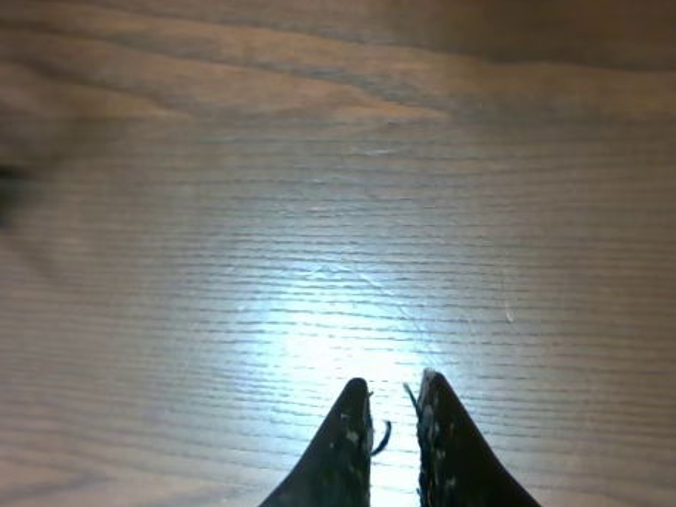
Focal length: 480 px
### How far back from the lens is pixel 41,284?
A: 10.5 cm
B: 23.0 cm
B

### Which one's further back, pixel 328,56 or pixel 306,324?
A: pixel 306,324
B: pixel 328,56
A

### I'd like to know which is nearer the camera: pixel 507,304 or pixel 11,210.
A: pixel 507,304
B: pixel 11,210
A

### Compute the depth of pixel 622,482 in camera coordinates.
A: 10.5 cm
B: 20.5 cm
B

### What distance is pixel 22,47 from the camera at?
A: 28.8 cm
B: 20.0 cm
B

